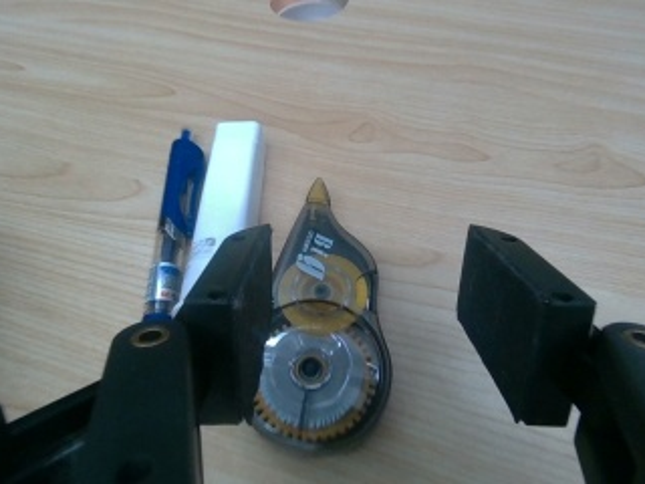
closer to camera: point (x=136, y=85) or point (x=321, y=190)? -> point (x=321, y=190)
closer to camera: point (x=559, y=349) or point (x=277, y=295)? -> point (x=559, y=349)
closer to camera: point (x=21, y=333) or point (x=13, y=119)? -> point (x=21, y=333)
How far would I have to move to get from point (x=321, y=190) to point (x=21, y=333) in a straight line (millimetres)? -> 126 mm
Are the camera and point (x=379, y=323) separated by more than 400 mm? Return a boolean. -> false
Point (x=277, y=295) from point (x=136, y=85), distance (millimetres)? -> 159 mm
